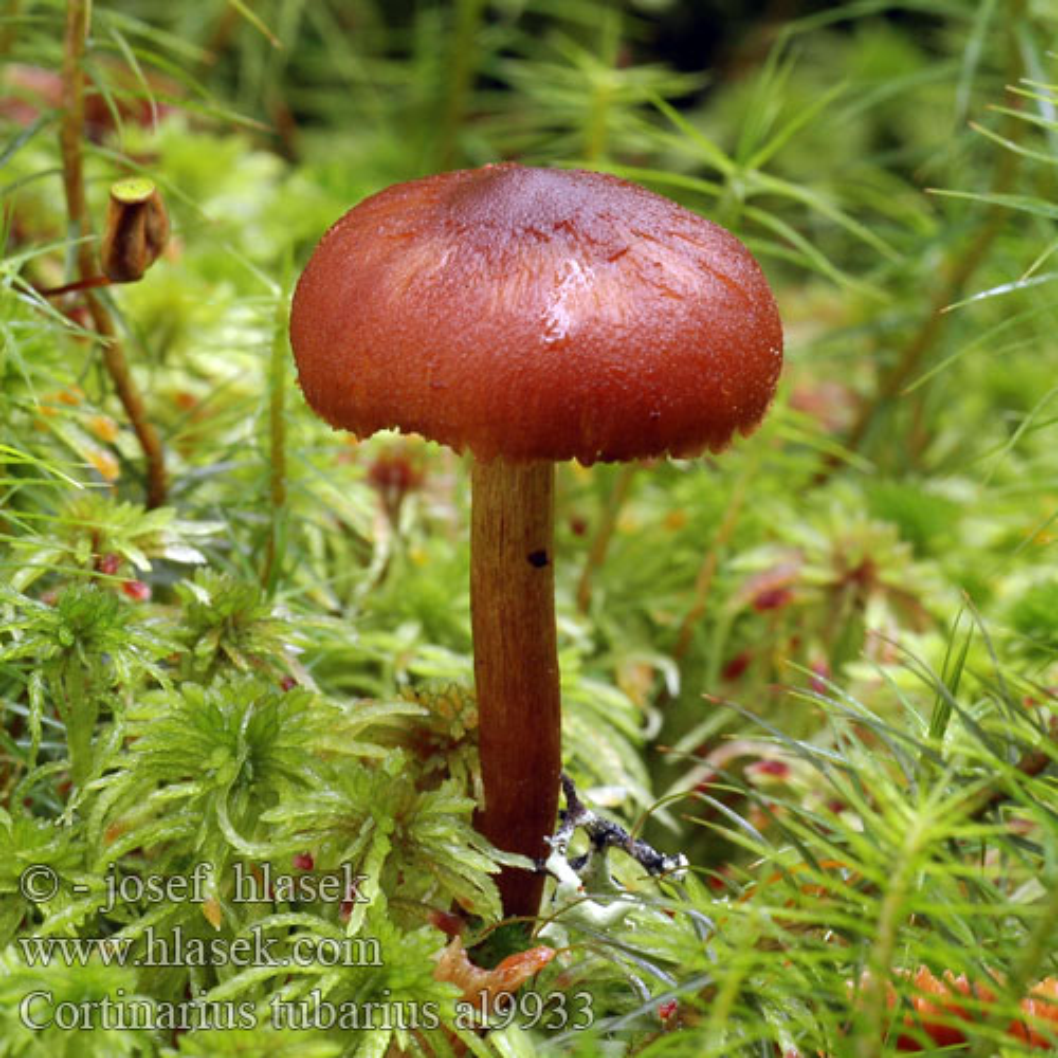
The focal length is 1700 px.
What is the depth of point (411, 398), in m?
0.127
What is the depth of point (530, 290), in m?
0.128
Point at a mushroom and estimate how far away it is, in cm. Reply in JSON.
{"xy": [532, 392], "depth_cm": 12.6}
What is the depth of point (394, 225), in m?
0.135
